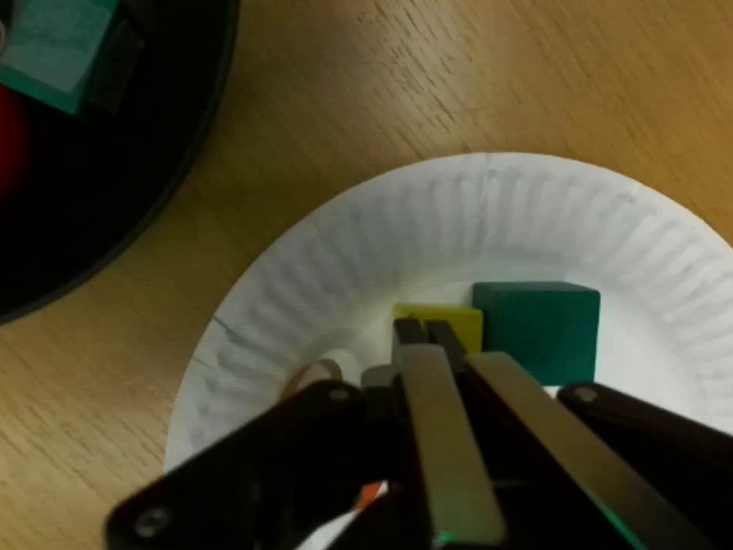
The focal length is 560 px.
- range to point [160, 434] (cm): 19.8
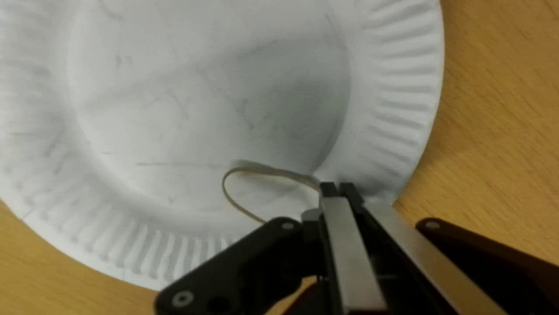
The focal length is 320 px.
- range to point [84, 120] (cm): 16.3
